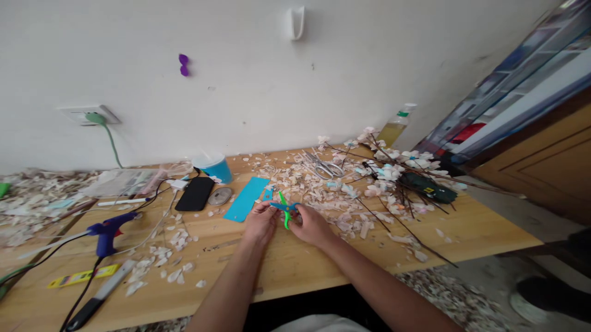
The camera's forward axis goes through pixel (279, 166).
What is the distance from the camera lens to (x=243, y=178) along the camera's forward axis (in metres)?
0.560

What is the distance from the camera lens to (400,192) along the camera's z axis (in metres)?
0.452

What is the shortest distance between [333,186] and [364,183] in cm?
11.0

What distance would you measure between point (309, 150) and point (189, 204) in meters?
0.534

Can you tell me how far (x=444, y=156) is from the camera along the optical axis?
1586 mm

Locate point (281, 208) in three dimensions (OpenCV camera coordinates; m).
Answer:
(0.004, 0.138, 0.359)

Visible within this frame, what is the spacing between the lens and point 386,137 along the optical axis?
0.610 metres

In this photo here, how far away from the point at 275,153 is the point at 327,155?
0.767ft

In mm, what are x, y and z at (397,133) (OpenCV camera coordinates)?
(473, -171, 593)

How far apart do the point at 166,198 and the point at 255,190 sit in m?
0.302

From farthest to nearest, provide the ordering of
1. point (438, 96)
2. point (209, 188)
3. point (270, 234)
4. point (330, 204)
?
point (438, 96) → point (209, 188) → point (330, 204) → point (270, 234)

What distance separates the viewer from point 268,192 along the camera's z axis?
49.4 centimetres

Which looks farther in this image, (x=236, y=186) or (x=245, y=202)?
(x=236, y=186)

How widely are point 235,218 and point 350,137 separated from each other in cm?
63.5

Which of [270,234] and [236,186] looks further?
[236,186]

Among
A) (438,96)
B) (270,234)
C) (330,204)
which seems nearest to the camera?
(270,234)

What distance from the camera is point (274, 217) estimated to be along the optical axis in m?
0.387

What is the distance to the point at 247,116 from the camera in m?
0.534

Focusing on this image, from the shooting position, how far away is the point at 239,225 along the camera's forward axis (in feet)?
1.350

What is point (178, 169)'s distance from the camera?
0.581 meters

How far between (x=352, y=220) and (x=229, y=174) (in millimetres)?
424

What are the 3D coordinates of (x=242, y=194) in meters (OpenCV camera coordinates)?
(-0.127, 0.130, 0.494)

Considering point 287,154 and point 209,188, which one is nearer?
point 209,188
